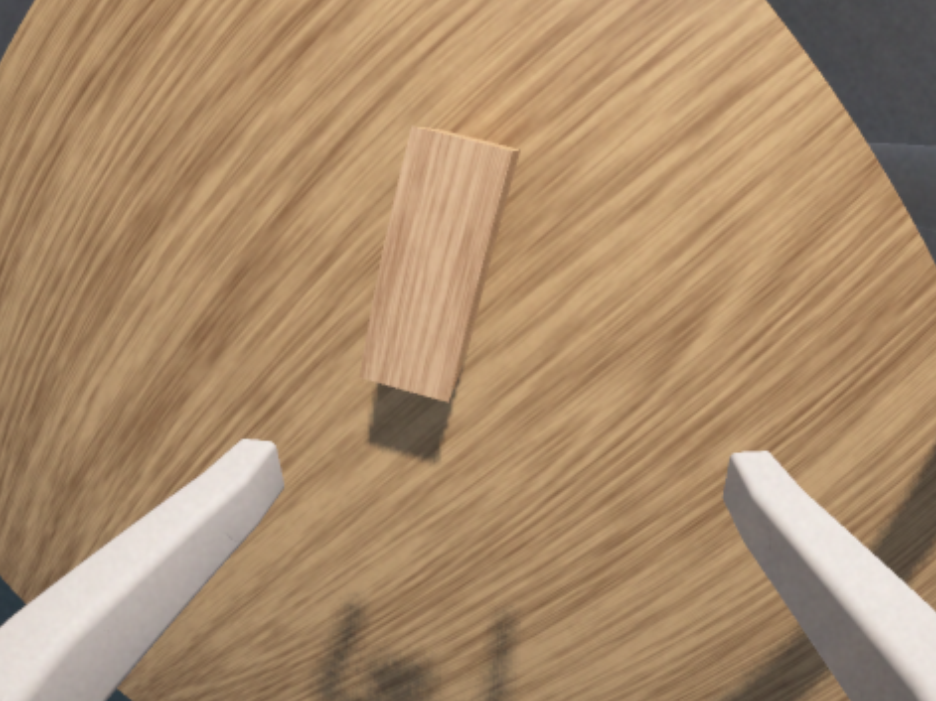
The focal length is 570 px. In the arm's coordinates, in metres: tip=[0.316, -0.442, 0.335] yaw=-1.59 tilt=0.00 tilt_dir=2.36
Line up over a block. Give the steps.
Block: at (436, 261)
Going straight down, the gripper lands at: (531, 254)
Offset right in the image ~ -0.046 m
Offset up in the image ~ 0.011 m
Image right, in the arm's axes = (cos(yaw), sin(yaw)) = (cos(-1.59), sin(-1.59)) = (-0.019, -1.000)
Image up, in the arm's axes = (-sin(yaw), cos(yaw)) = (1.000, -0.019)
Move = offset right * image right + offset up * image up = -0.046 * (-0.019, -1.000) + 0.011 * (1.000, -0.019) = (0.012, 0.046) m
Goal = tip + move = (0.316, -0.442) + (0.012, 0.046) = (0.328, -0.396) m
Distance to move = sqrt(0.012**2 + 0.046**2) = 0.048 m
Lined up already (within 0.02 m)? 0.048 >= 0.02, so no
